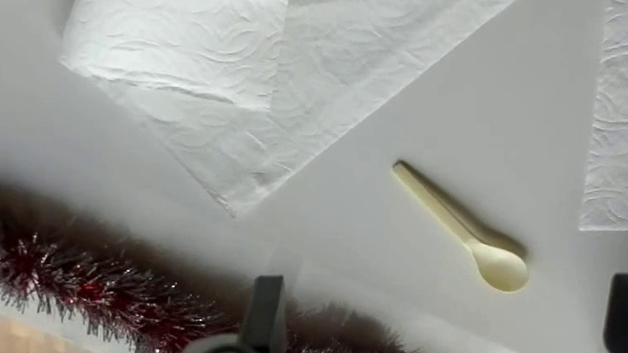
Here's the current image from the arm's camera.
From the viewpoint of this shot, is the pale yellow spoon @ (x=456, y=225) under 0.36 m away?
No.
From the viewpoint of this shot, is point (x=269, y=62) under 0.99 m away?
Yes.
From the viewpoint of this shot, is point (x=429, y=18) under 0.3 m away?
No.
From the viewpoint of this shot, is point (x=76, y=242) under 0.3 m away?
No.
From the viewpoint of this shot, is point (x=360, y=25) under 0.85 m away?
Yes.
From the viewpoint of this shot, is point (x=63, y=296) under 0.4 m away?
No.
